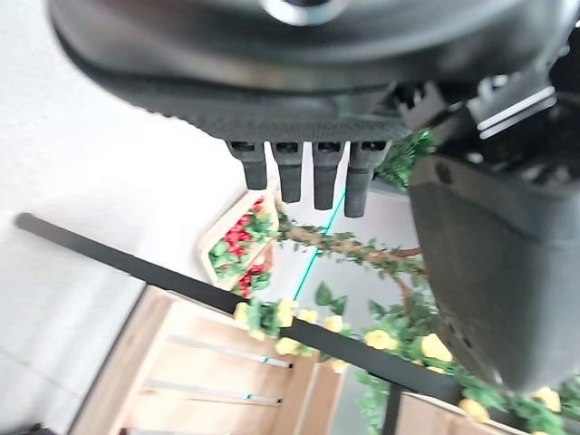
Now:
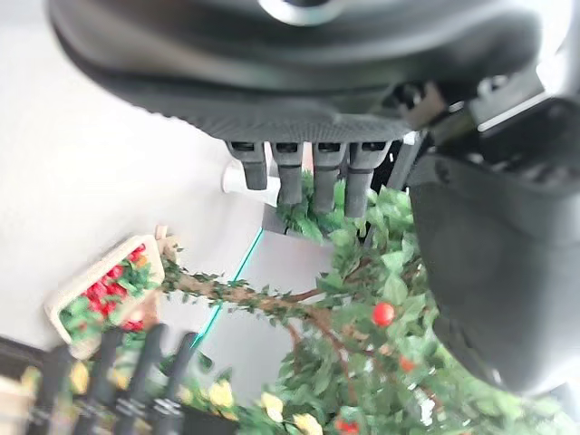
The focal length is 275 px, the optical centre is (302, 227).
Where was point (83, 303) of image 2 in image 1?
[224, 246]
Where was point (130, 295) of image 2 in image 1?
[254, 242]
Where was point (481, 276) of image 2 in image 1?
on the gripper
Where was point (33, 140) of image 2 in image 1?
hidden
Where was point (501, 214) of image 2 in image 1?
on the gripper
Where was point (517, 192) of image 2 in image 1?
on the gripper
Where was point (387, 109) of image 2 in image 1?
on the gripper
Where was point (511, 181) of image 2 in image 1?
on the gripper
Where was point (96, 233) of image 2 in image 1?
[231, 184]
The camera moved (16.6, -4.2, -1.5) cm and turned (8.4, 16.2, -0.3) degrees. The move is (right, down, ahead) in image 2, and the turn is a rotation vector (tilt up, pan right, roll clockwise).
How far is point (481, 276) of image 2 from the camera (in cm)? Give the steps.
Match in image 1: it moves with the camera, so can't triangulate
Depth ≈ 8.3 cm
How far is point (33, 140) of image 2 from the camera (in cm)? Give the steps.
Match in image 1: hidden, so can't triangulate
Depth ≈ 72.2 cm
